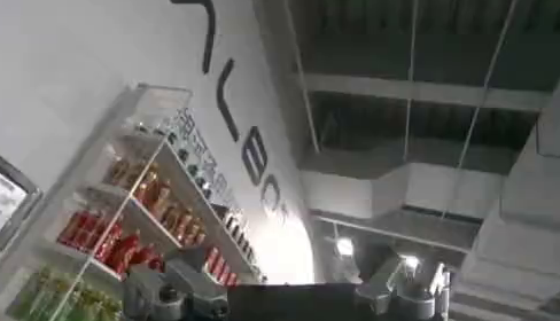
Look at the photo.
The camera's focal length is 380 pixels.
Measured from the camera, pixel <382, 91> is 3.68 meters away.
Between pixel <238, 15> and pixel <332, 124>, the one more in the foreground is pixel <238, 15>.
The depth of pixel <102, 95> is 1.69 meters.
